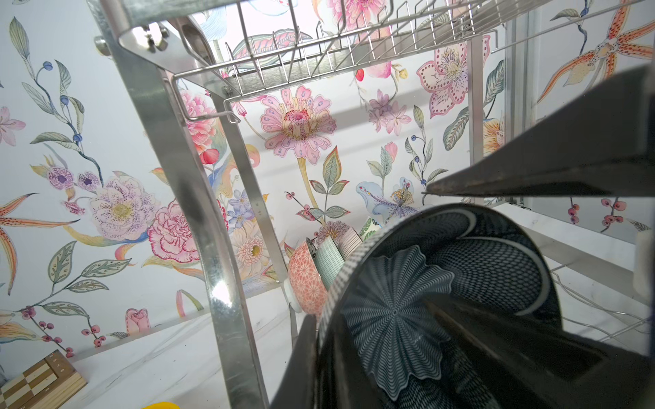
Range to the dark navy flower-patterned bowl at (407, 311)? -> It's roughly 12.3 cm from the lens.
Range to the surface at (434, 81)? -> It's roughly 49.6 cm from the lens.
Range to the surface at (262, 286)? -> It's roughly 52.8 cm from the lens.
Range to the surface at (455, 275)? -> It's roughly 12.3 cm from the lens.
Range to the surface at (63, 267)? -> It's roughly 44.1 cm from the lens.
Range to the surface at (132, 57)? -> It's roughly 12.0 cm from the lens.
